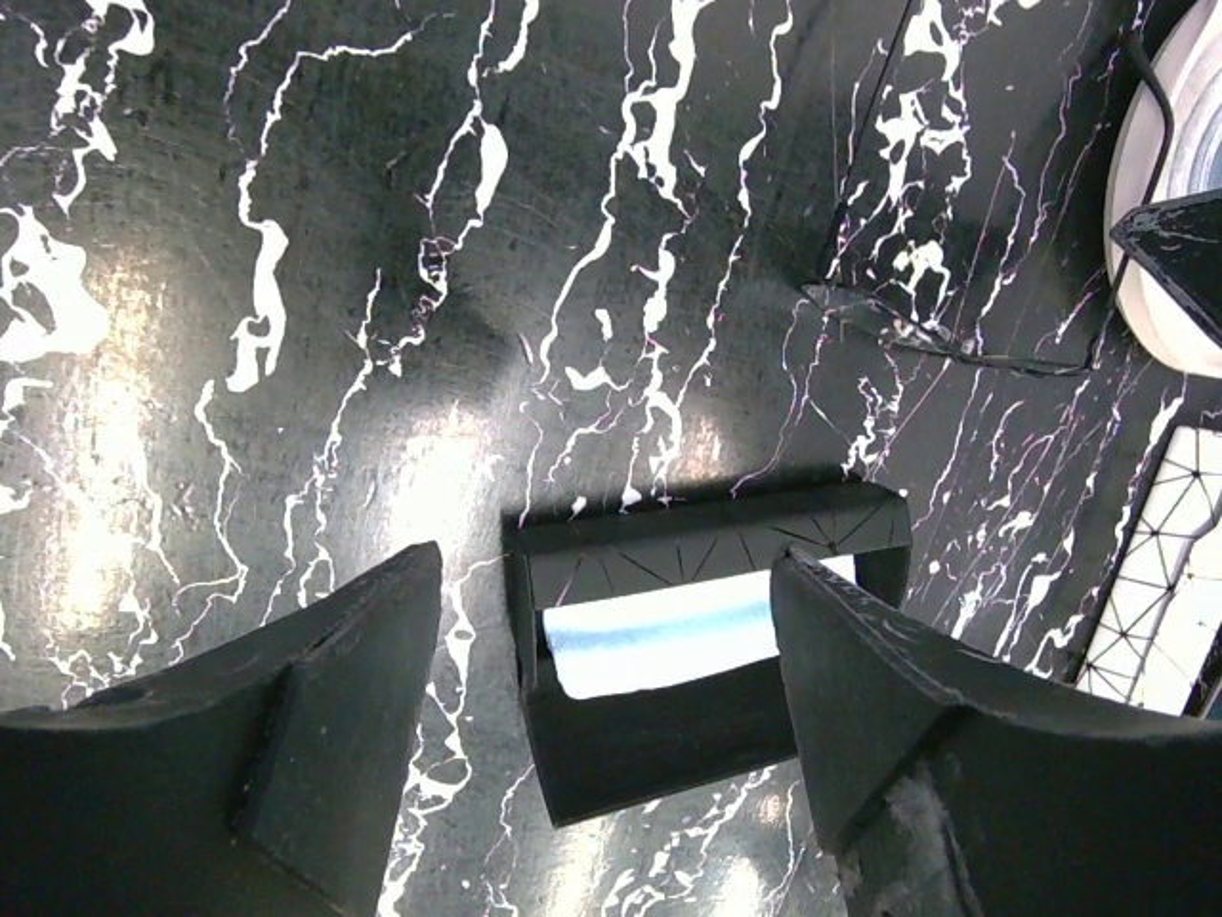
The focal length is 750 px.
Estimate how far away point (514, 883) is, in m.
0.33
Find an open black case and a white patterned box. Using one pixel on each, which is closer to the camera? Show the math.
Open black case: pixel (650, 734), depth ≈ 30.0 cm
White patterned box: pixel (1165, 554), depth ≈ 39.1 cm
Comparison: 30.0 < 39.1
Answer: open black case
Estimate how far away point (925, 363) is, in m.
0.32
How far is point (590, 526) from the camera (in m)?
0.28
